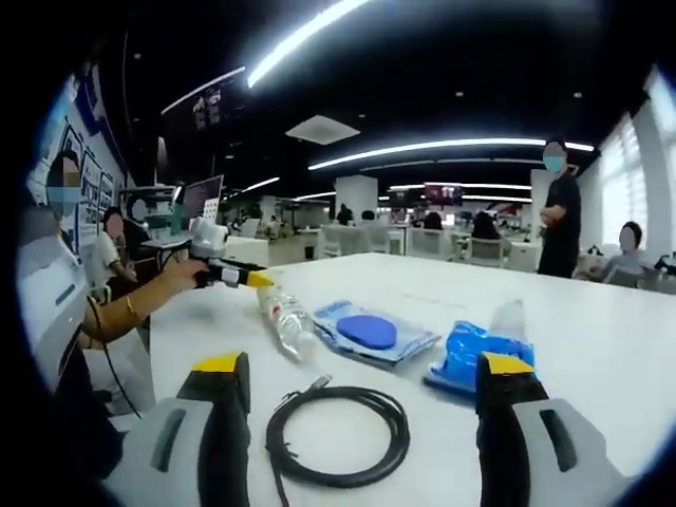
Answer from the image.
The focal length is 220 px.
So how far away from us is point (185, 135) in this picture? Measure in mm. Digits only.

708

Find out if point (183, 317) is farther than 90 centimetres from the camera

No.

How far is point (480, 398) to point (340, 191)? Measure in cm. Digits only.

545.4

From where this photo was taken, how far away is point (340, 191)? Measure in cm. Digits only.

525.1

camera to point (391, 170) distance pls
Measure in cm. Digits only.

523.3

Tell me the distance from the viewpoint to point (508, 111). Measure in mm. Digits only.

2541

